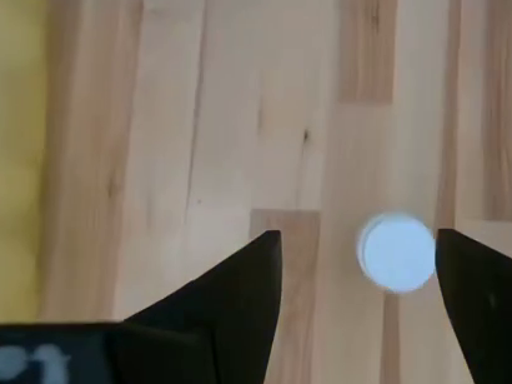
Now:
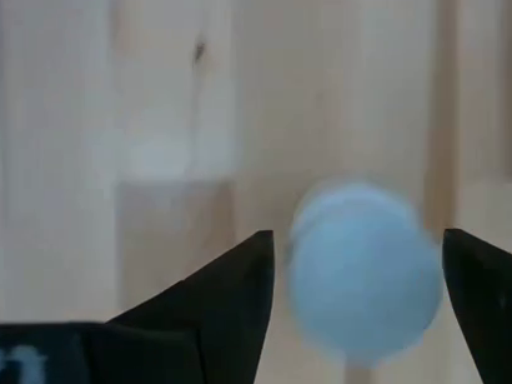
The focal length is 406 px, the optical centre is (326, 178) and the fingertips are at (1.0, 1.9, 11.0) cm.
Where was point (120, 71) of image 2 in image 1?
[260, 146]
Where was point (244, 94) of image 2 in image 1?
[330, 162]
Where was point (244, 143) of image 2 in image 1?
[328, 190]
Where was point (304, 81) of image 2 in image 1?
[365, 156]
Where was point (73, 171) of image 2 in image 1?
[227, 202]
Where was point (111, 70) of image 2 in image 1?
[256, 145]
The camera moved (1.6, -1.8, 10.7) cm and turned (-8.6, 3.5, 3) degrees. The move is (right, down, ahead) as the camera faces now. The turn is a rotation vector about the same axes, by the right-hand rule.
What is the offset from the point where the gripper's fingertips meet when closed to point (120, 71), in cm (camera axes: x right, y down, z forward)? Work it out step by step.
In image 1: (260, 146)
Lens distortion: small
With the camera's turn undone = (260, 146) rotated by (8.6, -3.5, -3) degrees = (229, 87)
Parallax in x = 229 − 120 = 109 px
Pixels from centre = 229 − 326 = -97 px
Depth = (focal length × move right − pixels from centre × move ahead) ÷ parallax = (406 × 1.6 − (-97) × 10.7) ÷ 109 = (649.6 − (-1037.9)) ÷ 109 = 1687.5 ÷ 109 = 15.5 cm
Right of the camera = (x − centre x) × depth ÷ focal length = (120 − 326) × 15.5 ÷ 406 = -7.9 cm
Down from the camera = (y − centre y) × depth ÷ focal length = (71 − 178) × 15.5 ÷ 406 = -4.1 cm
Offset = (right, down, depth) − fingertips = (-7.9, -4.1, 15.5) − (1.0, 1.9, 11.0) = (-8.9, -6.0, 4.5) cm
Between the fingers? no
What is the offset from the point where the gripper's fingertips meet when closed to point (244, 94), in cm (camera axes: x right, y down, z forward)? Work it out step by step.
In image 1: (330, 162)
Lens distortion: small
With the camera's turn undone = (330, 162) rotated by (8.6, -3.5, -3) degrees = (303, 101)
Parallax in x = 303 − 244 = 59 px
Pixels from centre = 303 − 326 = -23 px
Depth = (focal length × move right − pixels from centre × move ahead) ÷ parallax = (406 × 1.6 − (-23) × 10.7) ÷ 59 = (649.6 − (-246.1)) ÷ 59 = 895.7 ÷ 59 = 15.2 cm
Right of the camera = (x − centre x) × depth ÷ focal length = (244 − 326) × 15.2 ÷ 406 = -3.1 cm
Down from the camera = (y − centre y) × depth ÷ focal length = (94 − 178) × 15.2 ÷ 406 = -3.1 cm
Offset = (right, down, depth) − fingertips = (-3.1, -3.1, 15.2) − (1.0, 1.9, 11.0) = (-4.1, -5.0, 4.2) cm
Between the fingers? no
